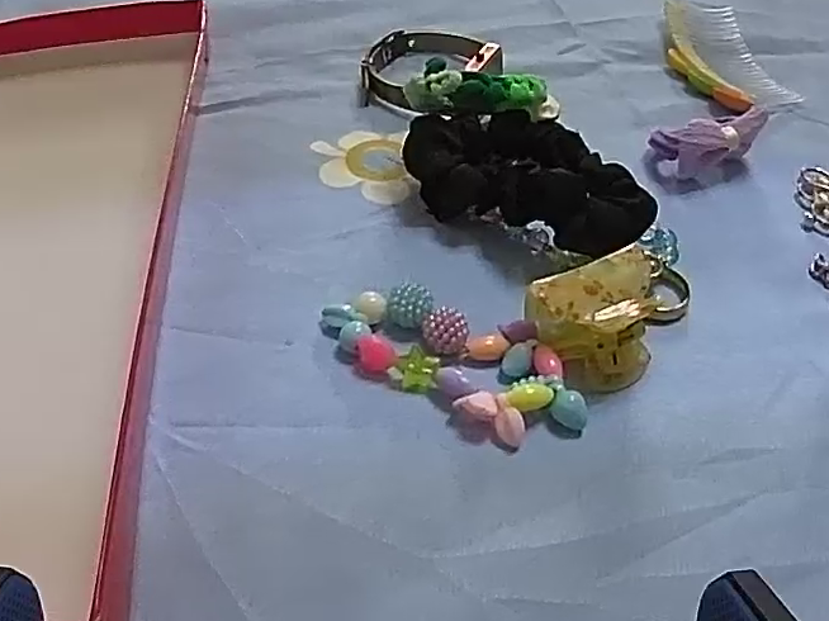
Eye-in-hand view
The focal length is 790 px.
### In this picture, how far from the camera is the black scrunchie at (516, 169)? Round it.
24 cm

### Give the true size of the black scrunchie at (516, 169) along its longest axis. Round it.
9 cm

